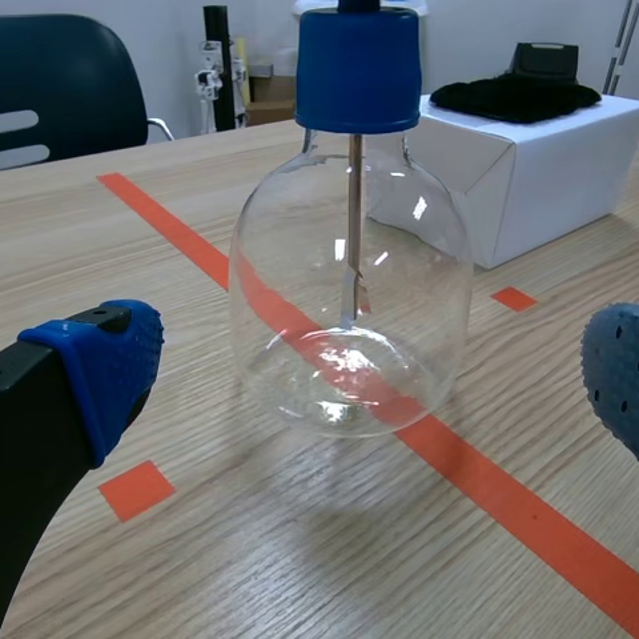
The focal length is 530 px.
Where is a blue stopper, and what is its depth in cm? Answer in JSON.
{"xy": [358, 59], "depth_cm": 14.6}
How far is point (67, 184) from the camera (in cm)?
41.5
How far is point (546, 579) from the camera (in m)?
0.155
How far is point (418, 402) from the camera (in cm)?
18.9
